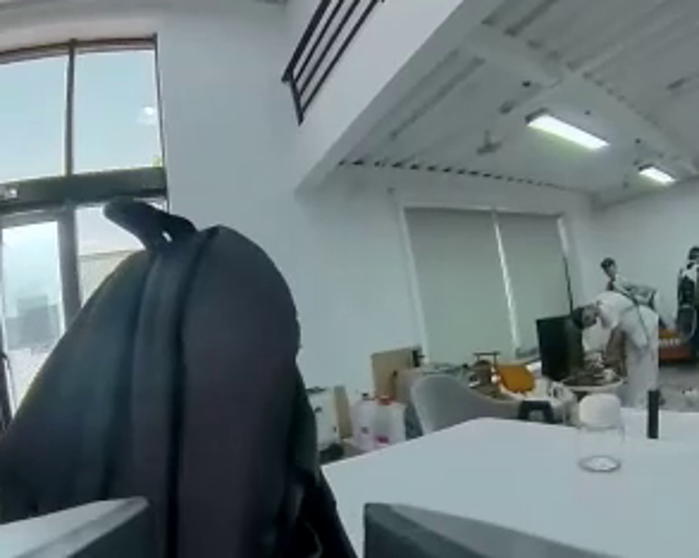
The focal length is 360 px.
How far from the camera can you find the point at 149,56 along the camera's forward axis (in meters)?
3.160

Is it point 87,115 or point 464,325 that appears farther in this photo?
point 464,325

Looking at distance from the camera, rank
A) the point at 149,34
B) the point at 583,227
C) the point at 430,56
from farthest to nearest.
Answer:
1. the point at 583,227
2. the point at 149,34
3. the point at 430,56

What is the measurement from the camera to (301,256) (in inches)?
131.99

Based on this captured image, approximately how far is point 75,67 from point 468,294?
5.031m

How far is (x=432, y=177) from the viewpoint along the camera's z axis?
14.254 ft

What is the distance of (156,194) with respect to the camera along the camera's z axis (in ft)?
9.558

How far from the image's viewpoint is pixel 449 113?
2.978 m

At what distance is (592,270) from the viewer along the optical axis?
18.921 feet

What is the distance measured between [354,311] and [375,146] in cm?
157.9

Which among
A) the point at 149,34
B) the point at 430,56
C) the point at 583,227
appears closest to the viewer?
the point at 430,56

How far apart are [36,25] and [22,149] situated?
1344 mm

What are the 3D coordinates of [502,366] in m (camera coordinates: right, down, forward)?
(1.769, 0.955, 4.060)

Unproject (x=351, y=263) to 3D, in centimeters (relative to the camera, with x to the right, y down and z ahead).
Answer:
(2.7, -15.3, 360.3)

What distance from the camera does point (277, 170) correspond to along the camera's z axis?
11.084ft

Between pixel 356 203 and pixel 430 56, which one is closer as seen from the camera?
pixel 430 56

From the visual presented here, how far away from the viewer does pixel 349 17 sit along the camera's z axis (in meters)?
2.535

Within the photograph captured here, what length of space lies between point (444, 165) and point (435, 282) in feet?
4.390

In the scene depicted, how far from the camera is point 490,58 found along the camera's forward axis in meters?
2.084

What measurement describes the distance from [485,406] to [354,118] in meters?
1.944

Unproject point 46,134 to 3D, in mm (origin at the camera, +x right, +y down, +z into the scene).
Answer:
(-2795, -1500, 2579)

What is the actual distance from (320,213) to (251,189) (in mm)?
714

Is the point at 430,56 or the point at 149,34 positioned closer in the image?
the point at 430,56
